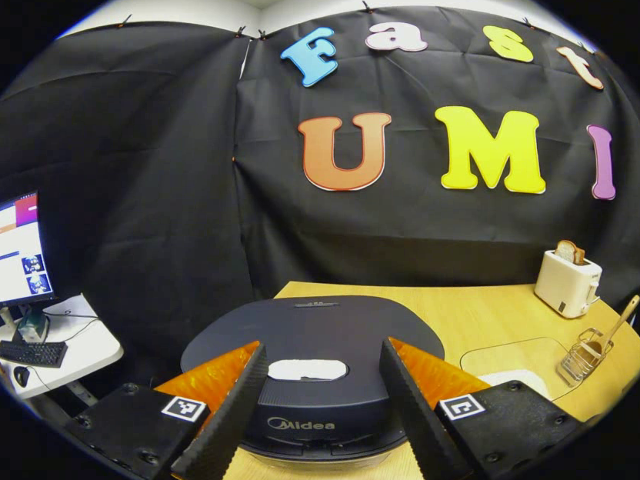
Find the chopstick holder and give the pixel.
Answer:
[580,358]

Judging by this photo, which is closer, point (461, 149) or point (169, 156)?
point (461, 149)

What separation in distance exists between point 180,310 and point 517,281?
1236mm

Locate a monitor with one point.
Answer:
(7, 246)

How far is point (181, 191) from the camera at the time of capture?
0.772m

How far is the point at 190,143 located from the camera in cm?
75.5

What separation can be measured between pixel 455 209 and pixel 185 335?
43.74 inches

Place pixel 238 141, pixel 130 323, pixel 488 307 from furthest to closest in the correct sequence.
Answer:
pixel 238 141 → pixel 130 323 → pixel 488 307

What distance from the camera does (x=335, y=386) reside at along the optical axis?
0.119 metres

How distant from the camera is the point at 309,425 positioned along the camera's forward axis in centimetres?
10.2

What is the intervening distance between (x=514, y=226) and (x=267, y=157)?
883 millimetres

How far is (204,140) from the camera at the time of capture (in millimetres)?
794

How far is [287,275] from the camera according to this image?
3.077 feet

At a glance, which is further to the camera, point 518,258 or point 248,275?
point 248,275

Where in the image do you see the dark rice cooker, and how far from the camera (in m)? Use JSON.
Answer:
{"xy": [315, 373], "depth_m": 0.134}

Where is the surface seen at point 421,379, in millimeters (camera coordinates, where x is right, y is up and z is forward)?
(47, -74, 89)

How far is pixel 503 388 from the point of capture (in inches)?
2.23

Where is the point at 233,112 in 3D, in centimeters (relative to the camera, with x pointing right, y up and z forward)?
(-36.9, 61.1, 85.6)

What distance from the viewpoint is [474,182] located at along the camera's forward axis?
585 mm

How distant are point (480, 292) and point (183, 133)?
1.193 meters
